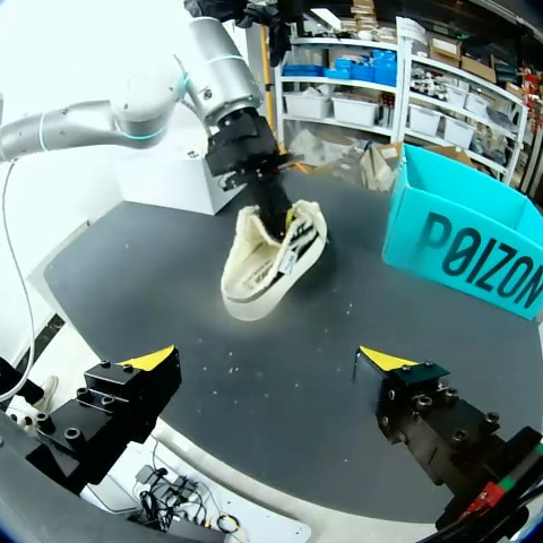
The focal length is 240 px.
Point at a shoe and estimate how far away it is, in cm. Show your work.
Position in the image: (251, 265)
Edges: (231, 249), (307, 269)
Apparent size = sqrt((307 - 231)^2 + (269 - 249)^2) = 79 px
Actual size: about 12.0 cm
Depth = focal length * actual size / apparent size = 240 * 12.0 / 79 = 36.5 cm
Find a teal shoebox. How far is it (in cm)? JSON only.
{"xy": [463, 231], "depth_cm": 27.1}
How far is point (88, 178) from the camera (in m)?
1.120
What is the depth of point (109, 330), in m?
0.327
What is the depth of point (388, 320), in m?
0.315
